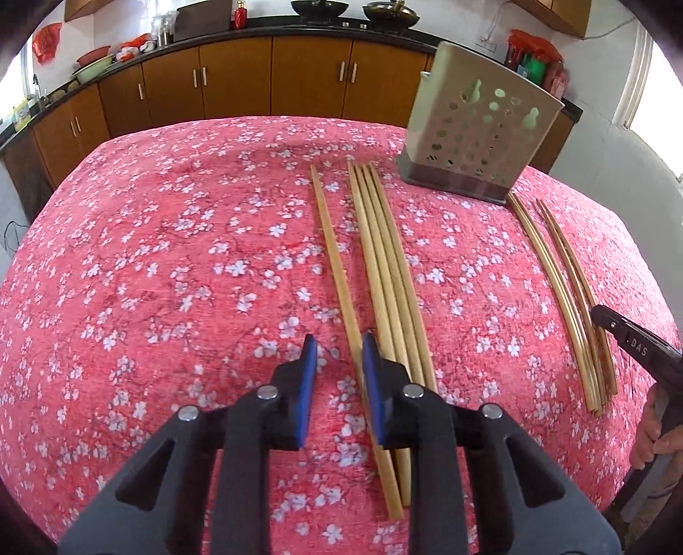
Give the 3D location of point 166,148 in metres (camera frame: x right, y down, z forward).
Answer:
(-0.203, -0.153, 0.230)

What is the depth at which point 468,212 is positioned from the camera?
214 mm

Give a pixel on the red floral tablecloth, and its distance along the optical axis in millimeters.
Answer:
(150,264), 142 millimeters

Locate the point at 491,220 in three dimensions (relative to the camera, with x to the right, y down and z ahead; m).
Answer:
(0.143, -0.055, 0.214)

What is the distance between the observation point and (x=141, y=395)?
3.79 inches

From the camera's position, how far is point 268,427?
0.066 m

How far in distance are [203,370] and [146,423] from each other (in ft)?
0.149

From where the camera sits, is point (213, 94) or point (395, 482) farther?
point (213, 94)

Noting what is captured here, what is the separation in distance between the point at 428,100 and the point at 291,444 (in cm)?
23.6

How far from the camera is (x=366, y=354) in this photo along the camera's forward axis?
0.361 feet

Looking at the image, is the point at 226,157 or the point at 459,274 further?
the point at 226,157

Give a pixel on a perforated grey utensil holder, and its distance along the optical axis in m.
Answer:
(474, 132), 0.177 m

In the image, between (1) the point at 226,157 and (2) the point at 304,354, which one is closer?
(2) the point at 304,354

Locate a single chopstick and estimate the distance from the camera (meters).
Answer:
[331, 246], 0.167 meters

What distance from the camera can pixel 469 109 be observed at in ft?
0.525

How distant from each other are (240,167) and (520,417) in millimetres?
287

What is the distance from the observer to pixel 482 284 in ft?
0.546

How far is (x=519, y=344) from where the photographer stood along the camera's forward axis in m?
0.141

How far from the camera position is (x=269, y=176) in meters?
0.207

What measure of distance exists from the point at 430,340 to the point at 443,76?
0.613ft
